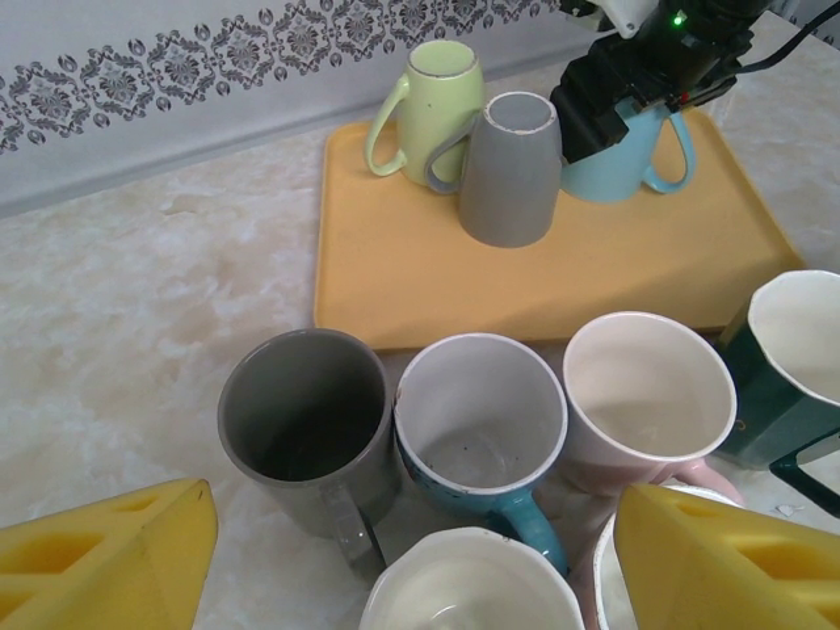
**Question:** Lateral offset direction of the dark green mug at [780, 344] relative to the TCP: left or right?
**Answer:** right

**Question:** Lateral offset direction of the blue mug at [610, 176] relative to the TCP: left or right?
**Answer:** right

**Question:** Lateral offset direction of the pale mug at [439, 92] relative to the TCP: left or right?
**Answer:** right

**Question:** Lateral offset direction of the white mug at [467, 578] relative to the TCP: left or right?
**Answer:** right

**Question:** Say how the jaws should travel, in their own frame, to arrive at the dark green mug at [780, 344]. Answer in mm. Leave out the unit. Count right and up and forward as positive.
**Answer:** (211, -71, 191)

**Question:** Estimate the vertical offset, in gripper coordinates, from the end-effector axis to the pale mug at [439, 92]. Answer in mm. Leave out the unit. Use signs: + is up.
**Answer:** 55

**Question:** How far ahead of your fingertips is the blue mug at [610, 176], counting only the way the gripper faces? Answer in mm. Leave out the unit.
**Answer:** 377

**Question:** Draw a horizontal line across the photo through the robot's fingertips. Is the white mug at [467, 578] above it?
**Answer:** no

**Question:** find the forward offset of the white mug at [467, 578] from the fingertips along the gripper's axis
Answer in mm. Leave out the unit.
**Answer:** 82

